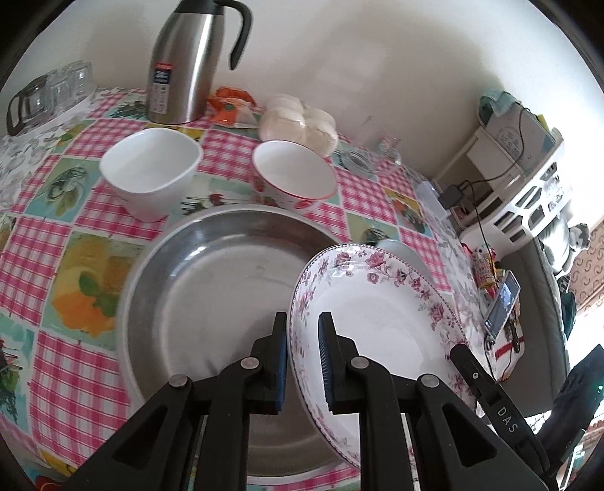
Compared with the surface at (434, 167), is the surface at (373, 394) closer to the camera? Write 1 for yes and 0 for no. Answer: 1
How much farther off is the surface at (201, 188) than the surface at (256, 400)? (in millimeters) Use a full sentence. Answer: The difference in camera distance, the surface at (201, 188) minus the surface at (256, 400), is 213 millimeters.
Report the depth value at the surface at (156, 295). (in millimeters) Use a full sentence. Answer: The image puts the surface at (156, 295) at a depth of 152 millimeters.
